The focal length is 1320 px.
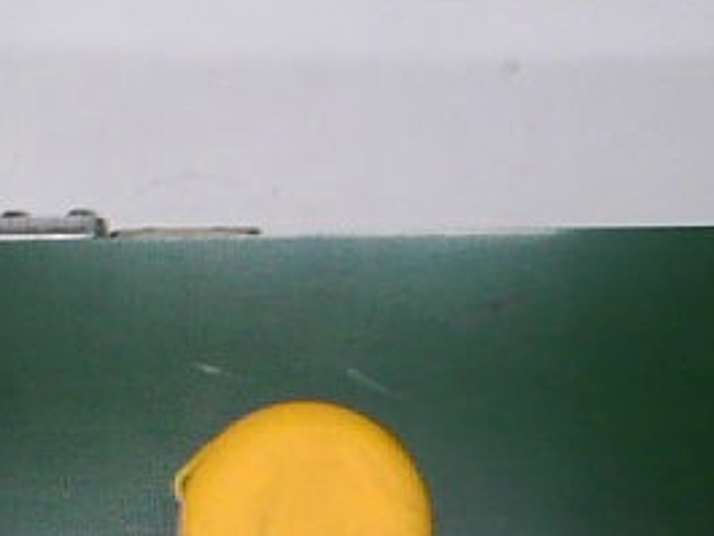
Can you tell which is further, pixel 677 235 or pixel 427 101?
pixel 427 101

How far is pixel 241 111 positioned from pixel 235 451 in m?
0.173

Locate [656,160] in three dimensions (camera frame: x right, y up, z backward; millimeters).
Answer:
(81, 29, -363)

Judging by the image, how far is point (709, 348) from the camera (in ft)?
0.916

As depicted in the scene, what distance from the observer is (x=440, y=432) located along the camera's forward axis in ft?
0.889

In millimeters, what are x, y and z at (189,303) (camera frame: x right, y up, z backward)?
(-35, -7, -275)

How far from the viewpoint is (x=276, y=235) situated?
27.9 cm

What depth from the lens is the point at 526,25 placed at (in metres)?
0.375

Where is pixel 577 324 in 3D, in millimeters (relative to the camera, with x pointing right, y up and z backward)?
(46, -12, -279)

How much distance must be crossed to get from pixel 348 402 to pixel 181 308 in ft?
0.131

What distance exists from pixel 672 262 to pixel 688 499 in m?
0.050

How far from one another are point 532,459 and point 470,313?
0.032 m

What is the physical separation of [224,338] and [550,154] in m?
0.128

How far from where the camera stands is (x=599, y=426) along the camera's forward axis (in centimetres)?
27.3

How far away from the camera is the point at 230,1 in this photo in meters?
0.371

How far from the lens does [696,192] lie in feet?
1.184

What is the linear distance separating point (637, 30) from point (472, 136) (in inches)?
2.27

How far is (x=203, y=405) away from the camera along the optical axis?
269 mm

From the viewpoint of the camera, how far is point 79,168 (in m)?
0.351
